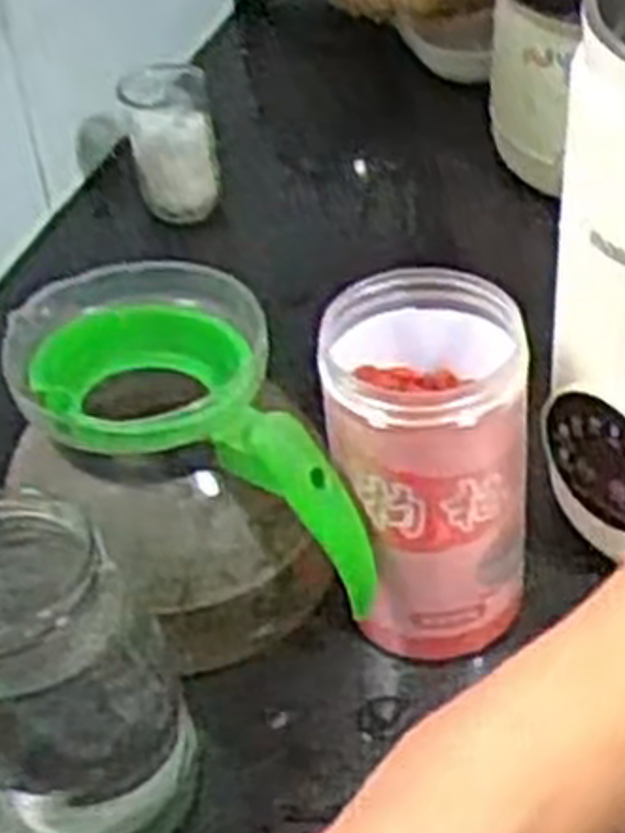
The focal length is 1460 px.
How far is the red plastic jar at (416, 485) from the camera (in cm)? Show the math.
Edge pixels: (423, 267), (423, 661)
Actual size ≈ 16.8 cm
Size in the image = 661 − 267 = 394 px
Depth = focal length × actual size / size in the image = 1460 × 16.8 / 394 = 62.3 cm
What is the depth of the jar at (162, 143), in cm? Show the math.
Edge pixels: (158, 62), (187, 225)
Actual size ≈ 9.8 cm
Size in the image = √((187 − 158)² + (225 − 62)²) = 166 px
Depth = focal length × actual size / size in the image = 1460 × 9.8 / 166 = 86.2 cm
